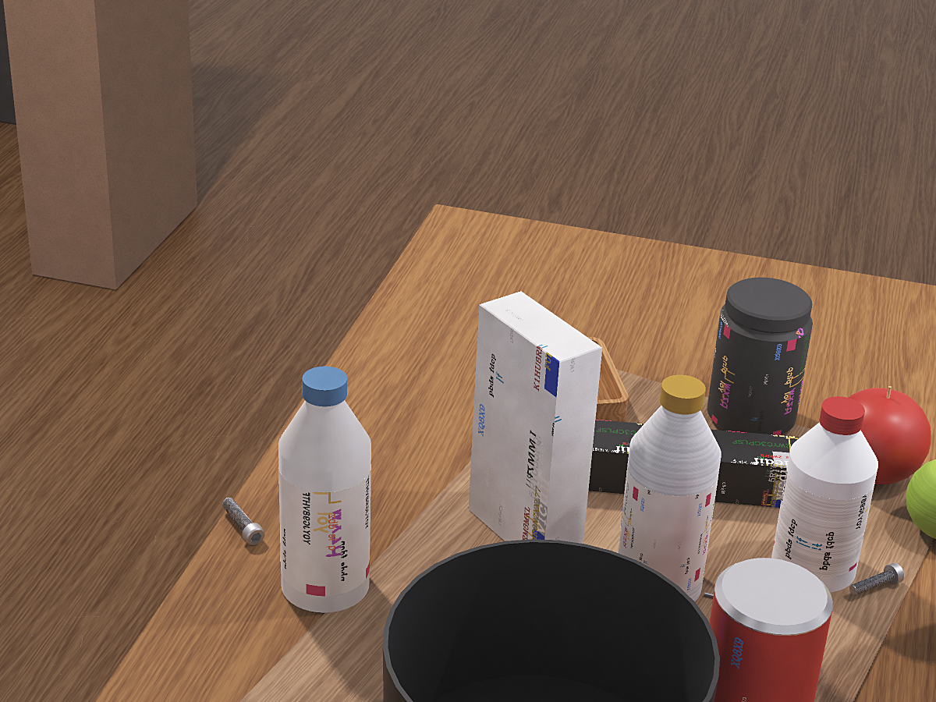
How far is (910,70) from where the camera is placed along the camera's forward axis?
4287mm

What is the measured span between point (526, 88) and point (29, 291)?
144.8 centimetres

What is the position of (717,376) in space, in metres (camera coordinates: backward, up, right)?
(-1.388, -0.021, 0.206)

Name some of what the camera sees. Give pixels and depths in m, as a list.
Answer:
- box [532, 422]: 1.186 m

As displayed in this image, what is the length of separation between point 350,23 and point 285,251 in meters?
1.285

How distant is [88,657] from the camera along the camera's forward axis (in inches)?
89.83

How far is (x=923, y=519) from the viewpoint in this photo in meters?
1.267

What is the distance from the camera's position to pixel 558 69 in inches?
165.12

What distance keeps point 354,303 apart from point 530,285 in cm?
155.8

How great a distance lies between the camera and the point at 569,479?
1.201 m

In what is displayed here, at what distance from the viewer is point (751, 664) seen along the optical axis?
3.416 feet

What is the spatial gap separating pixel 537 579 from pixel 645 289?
574 mm

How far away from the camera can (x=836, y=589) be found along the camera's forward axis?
1.229 metres

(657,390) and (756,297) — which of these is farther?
(657,390)

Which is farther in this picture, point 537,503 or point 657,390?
point 657,390

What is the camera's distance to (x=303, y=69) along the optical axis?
4.119 m

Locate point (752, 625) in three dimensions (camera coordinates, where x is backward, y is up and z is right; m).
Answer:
(-1.029, -0.169, 0.175)

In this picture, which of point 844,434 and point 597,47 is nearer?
point 844,434
